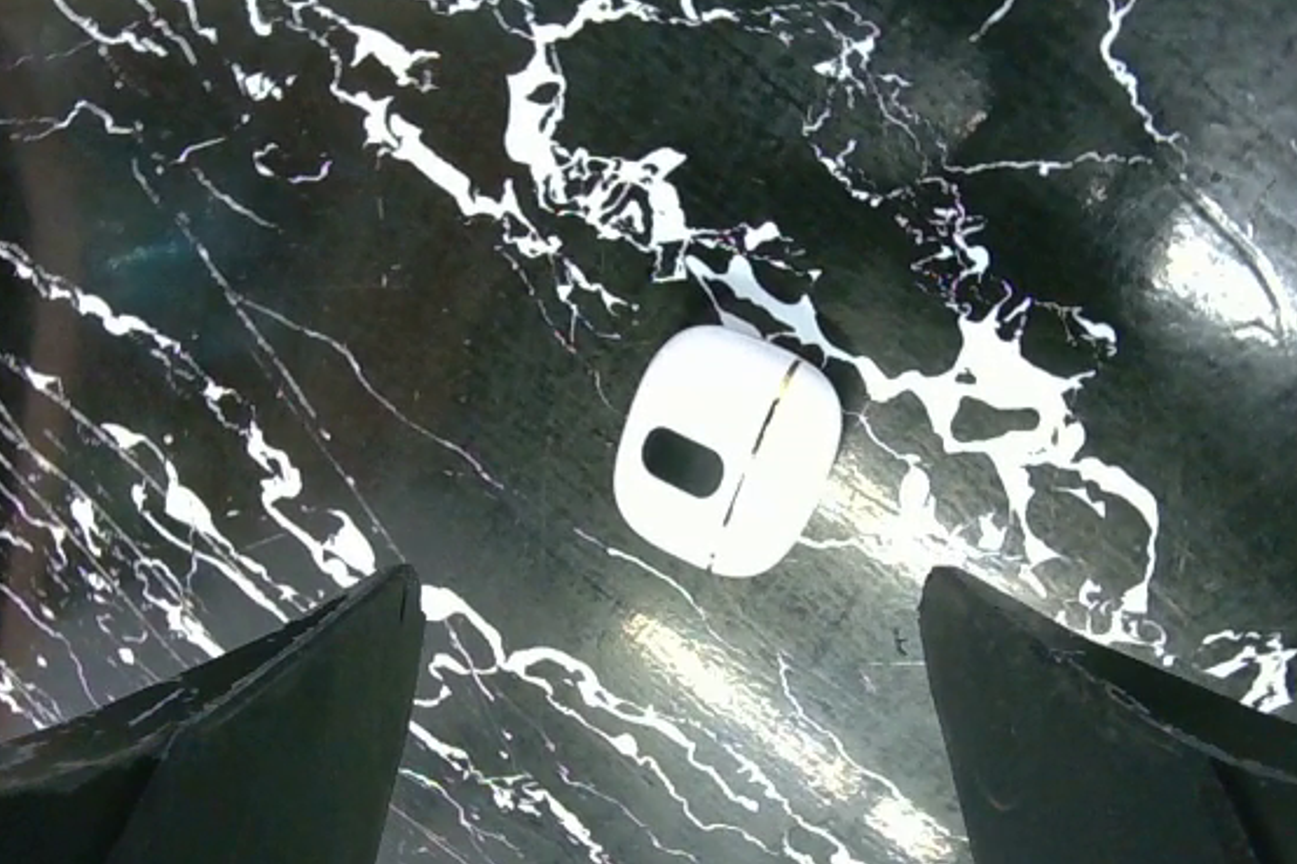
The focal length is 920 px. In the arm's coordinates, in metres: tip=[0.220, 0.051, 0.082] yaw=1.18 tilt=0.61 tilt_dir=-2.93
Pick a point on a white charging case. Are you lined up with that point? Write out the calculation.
White charging case: at (738, 420)
Where the gripper would land if lowered straight down: (754, 482)
Gap right in the picture ≈ -0.003 m
Gap up in the picture ≈ 0.013 m
Picture right, in the arm's axes = (cos(yaw), sin(yaw)) = (cos(1.18), sin(1.18)) = (0.381, 0.925)
Picture up, in the arm's axes = (-sin(yaw), cos(yaw)) = (-0.925, 0.381)
Move = gap right * picture right + gap up * picture up = -0.003 * (0.381, 0.925) + 0.013 * (-0.925, 0.381) = (-0.013, 0.002) m
Target = tip + move = (0.220, 0.051) + (-0.013, 0.002) = (0.207, 0.053) m
Distance to move = sqrt((-0.013)^2 + 0.002^2) = 0.013 m
Lined up (within 0.02 m)? 0.013 < 0.02, so yes
